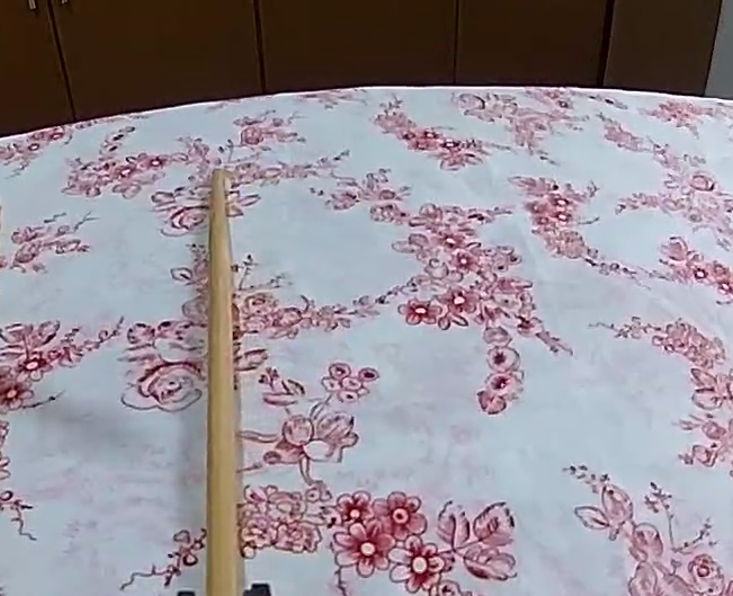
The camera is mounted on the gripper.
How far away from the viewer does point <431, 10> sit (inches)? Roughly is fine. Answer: 54
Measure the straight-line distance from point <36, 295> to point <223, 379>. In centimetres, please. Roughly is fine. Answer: 8
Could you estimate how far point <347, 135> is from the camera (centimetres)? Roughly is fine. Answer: 29
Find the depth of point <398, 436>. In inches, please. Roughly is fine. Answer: 6
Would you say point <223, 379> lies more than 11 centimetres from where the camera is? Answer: Yes.
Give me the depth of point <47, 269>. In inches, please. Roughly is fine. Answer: 8
